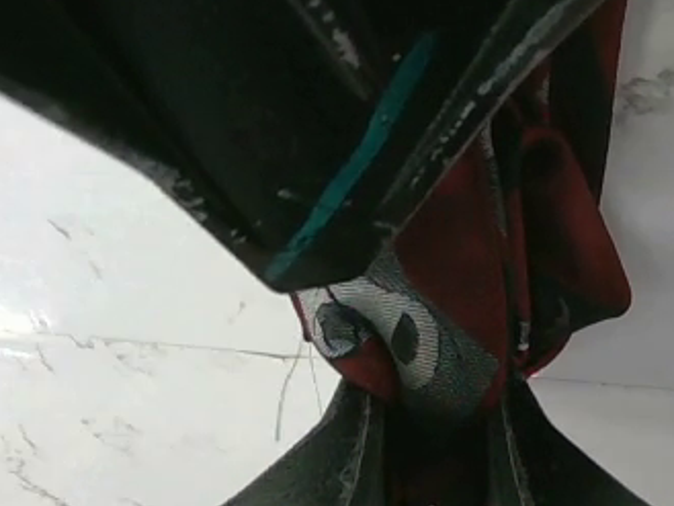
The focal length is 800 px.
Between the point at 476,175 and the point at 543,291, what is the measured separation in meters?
0.028

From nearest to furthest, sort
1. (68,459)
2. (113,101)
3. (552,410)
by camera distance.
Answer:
(113,101), (552,410), (68,459)

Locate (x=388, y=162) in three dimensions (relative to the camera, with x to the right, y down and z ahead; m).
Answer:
(0.005, -0.009, 0.077)

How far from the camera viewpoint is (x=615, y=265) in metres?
0.134

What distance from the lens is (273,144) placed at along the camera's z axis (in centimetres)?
7.5

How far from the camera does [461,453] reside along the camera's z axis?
116 millimetres

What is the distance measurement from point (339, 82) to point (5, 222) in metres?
0.134

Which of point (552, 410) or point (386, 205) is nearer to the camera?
point (386, 205)

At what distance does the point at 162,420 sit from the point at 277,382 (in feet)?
0.106

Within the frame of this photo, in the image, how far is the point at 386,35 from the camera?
66 mm

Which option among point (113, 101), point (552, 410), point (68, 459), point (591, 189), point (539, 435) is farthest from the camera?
point (68, 459)

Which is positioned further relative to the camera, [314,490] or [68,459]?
[68,459]

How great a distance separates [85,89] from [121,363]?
0.133 metres

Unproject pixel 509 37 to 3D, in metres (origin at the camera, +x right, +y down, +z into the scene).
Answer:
(0.014, -0.017, 0.062)

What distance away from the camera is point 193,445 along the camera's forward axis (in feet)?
0.644

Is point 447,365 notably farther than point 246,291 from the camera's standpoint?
No

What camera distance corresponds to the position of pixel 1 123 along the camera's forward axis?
172 millimetres

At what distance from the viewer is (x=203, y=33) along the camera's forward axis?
0.064 m

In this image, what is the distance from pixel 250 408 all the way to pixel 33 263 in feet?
0.186

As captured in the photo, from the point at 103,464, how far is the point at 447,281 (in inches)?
5.10

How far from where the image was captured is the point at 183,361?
186 mm

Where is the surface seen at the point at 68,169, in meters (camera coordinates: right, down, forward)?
(-0.054, -0.017, 0.172)

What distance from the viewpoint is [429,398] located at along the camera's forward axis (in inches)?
4.45
